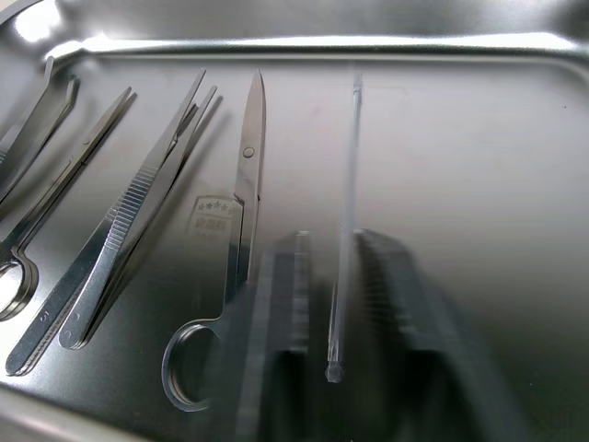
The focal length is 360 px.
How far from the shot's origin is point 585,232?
0.336 feet

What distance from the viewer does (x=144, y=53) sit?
183 mm

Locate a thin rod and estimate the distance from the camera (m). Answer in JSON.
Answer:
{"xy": [346, 211], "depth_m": 0.116}

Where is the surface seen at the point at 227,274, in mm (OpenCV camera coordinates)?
(-21, 18, 111)

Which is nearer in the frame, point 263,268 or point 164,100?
point 263,268

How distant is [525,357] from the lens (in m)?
0.089

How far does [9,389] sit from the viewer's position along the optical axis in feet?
0.339

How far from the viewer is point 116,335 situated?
108 mm

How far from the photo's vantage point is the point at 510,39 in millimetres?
138

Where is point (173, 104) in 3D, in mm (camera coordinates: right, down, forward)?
(-54, -50, 160)

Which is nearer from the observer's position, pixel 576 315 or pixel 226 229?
pixel 576 315

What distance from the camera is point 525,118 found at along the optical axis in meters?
0.127

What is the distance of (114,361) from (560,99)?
6.75 inches

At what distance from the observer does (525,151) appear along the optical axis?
0.398 feet

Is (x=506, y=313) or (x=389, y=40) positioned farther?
(x=389, y=40)

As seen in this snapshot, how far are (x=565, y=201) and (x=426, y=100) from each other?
0.185 feet

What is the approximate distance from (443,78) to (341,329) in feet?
0.341

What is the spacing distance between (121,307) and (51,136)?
0.335ft
